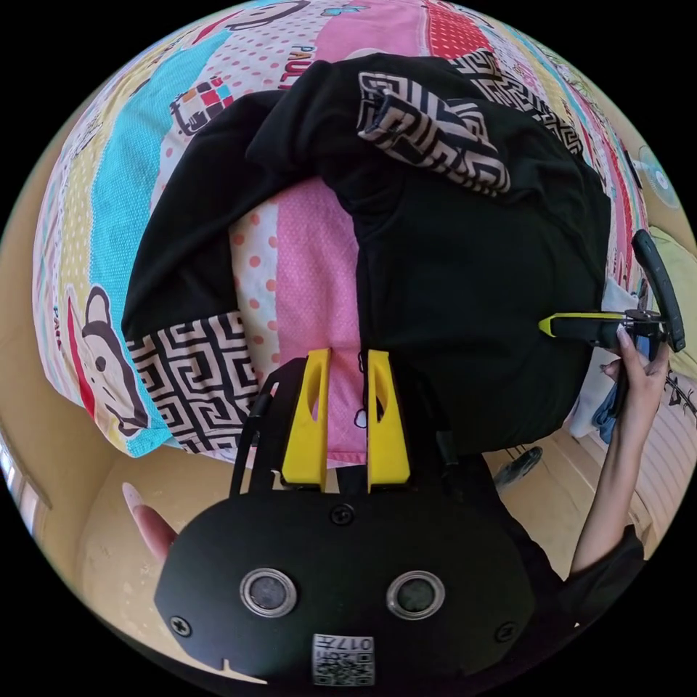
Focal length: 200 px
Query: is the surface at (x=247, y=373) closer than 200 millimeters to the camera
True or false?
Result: true
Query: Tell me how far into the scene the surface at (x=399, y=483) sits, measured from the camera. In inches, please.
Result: 2.4
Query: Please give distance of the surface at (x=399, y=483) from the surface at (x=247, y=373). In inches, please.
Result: 4.4
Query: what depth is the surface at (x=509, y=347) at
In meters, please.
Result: 0.146
